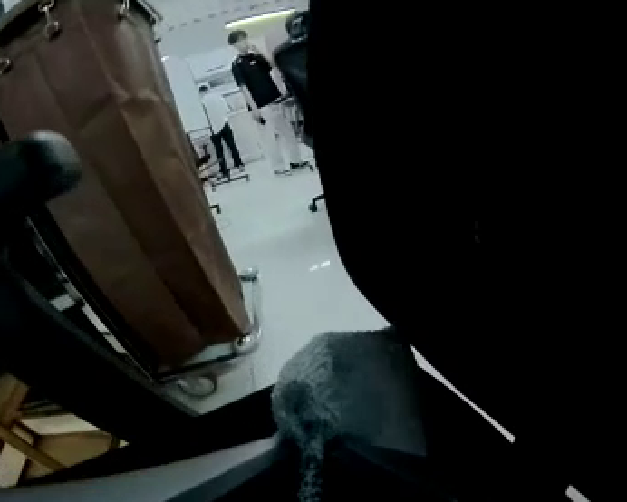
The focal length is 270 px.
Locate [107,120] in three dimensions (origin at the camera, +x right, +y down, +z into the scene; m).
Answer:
(-0.380, -0.258, 0.434)

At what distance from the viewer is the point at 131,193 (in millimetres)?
517

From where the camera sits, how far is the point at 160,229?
0.571 metres

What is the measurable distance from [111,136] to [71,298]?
0.371m

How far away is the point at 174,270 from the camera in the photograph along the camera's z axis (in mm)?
621

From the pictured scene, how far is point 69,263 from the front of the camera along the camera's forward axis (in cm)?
47.9

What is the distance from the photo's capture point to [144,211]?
0.542 m

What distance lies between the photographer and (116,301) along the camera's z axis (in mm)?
558

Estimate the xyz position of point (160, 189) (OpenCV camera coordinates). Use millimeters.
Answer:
(-320, -138, 539)

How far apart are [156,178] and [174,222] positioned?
0.101m

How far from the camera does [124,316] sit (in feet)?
1.896

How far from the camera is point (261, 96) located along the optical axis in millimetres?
2703
